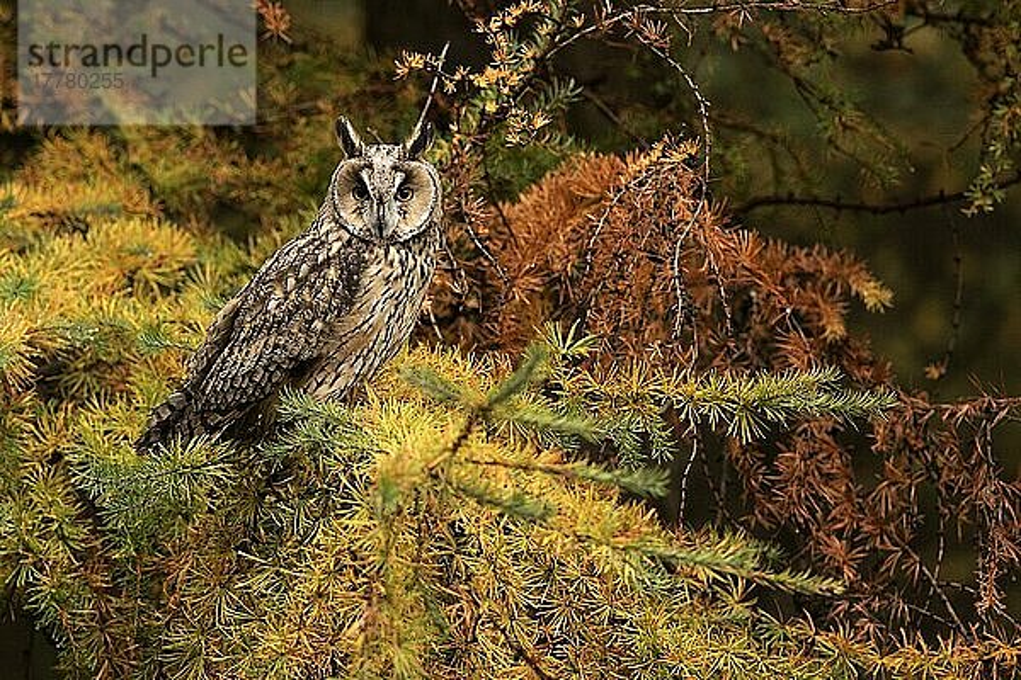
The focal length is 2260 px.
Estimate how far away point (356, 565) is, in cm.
140.5
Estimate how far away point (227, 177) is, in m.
2.22
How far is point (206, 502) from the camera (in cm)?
158.6
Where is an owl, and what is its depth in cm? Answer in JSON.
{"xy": [319, 298], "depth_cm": 168.7}
